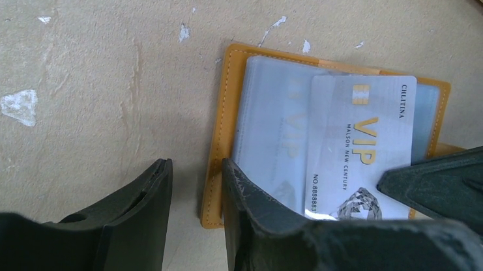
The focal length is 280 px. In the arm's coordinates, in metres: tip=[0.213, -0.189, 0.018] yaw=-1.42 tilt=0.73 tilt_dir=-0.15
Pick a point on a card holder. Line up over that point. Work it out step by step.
Card holder: pixel (433, 88)
Going straight down, the gripper lands at: (193, 160)
Error right in the picture ≈ 0.158 m
Error up in the picture ≈ 0.040 m
Picture right, in the arm's axes = (cos(yaw), sin(yaw)) = (cos(-1.42), sin(-1.42)) = (0.150, -0.989)
Picture up, in the arm's axes = (-sin(yaw), cos(yaw)) = (0.989, 0.150)
Move = error right × picture right + error up × picture up = 0.158 × (0.150, -0.989) + 0.040 × (0.989, 0.150) = (0.063, -0.150) m
Goal = tip + move = (0.213, -0.189) + (0.063, -0.150) = (0.276, -0.339) m
Length of the move = √(0.063² + (-0.150)²) = 0.163 m
Lined up before moving (within 0.02 m)? 0.163 ≥ 0.02, so no
